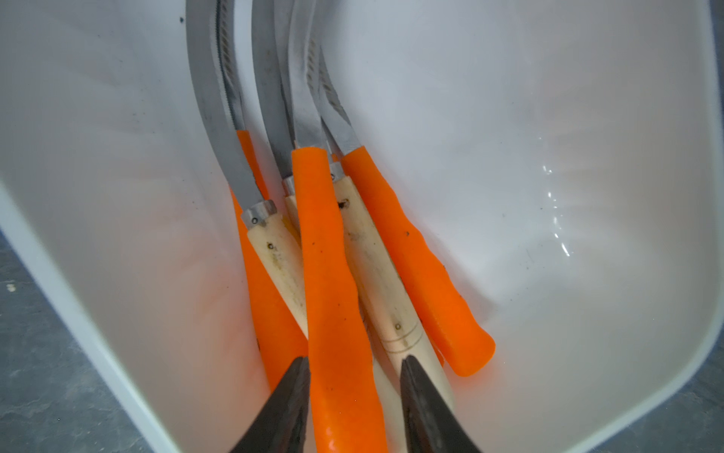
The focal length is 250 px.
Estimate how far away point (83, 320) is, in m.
0.08
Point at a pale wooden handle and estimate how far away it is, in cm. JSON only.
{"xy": [383, 295], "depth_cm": 12.2}
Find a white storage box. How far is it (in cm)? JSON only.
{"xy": [536, 120], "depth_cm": 16.1}
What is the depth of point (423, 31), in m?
0.15
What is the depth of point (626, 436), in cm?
23.0
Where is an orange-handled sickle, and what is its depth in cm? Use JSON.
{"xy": [466, 345], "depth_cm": 15.5}
